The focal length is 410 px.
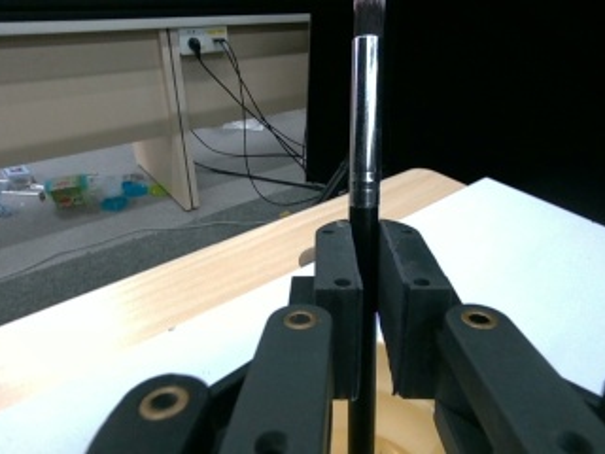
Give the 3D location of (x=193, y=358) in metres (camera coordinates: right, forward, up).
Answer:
(-0.068, 0.265, -0.083)

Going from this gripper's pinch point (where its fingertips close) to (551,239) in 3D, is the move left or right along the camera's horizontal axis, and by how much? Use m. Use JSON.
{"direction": "right", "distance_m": 0.227}

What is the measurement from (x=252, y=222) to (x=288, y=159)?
0.607 meters

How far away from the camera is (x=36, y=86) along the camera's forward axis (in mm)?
1215

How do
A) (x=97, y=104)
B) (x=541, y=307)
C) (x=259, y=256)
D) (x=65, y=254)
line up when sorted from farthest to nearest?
1. (x=65, y=254)
2. (x=97, y=104)
3. (x=259, y=256)
4. (x=541, y=307)

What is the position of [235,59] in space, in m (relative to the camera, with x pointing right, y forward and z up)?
(-0.239, 1.493, 0.602)

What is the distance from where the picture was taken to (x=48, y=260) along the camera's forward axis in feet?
4.790

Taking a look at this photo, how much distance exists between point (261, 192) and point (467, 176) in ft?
3.518

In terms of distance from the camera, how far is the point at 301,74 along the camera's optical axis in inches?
67.38

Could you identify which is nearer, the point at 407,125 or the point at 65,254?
the point at 407,125

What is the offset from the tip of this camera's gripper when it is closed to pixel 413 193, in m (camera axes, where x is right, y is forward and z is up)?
(0.121, 0.391, 0.049)

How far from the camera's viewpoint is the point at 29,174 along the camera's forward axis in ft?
6.293

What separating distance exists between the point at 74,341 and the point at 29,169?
2.025m

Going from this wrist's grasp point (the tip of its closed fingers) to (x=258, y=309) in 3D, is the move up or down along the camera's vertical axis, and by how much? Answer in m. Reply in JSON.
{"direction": "down", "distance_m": 0.052}

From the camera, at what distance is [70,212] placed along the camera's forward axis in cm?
170.9

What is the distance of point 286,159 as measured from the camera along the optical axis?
2.159 metres

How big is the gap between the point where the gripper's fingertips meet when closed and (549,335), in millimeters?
245

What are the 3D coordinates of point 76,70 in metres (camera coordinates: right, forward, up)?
(-0.663, 1.251, 0.460)

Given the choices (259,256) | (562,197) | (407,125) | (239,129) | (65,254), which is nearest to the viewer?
(259,256)

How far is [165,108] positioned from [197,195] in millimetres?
470

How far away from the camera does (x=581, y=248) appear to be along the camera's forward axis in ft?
1.232

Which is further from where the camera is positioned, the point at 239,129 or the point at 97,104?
the point at 239,129

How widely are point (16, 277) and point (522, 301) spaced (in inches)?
60.60

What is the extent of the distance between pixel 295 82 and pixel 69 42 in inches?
32.14

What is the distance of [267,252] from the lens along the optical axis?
39.8 centimetres

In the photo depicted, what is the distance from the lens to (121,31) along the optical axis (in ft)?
4.137

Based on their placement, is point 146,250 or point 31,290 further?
point 146,250
